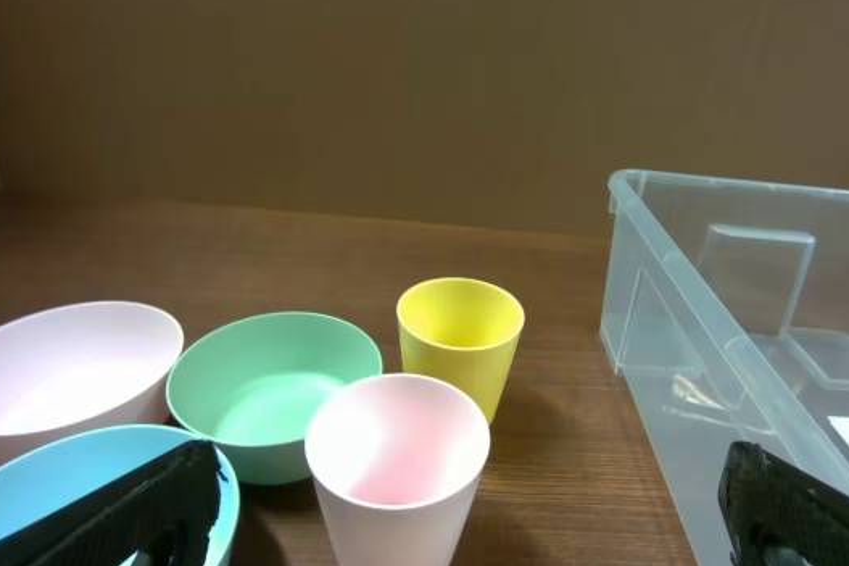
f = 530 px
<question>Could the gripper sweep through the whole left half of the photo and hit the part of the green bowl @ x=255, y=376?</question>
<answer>yes</answer>
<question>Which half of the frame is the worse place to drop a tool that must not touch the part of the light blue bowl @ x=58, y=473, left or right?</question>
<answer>left</answer>
